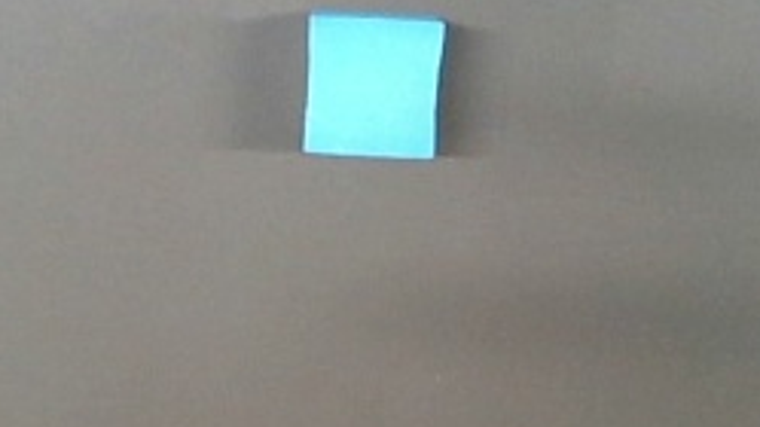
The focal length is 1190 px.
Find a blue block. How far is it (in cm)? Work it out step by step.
Pixel: (370, 65)
Opposite edges: (370, 157), (377, 17)
Size in pixels = √((377 − 370)² + (157 − 17)²) = 140 px
True size ≈ 6.2 cm
Distance from the camera = focal length × true size ÷ size in pixels = 1190 × 6.2 ÷ 140 = 52.7 cm
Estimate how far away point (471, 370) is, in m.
0.624
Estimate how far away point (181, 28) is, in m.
0.593
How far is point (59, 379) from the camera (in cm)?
63.1
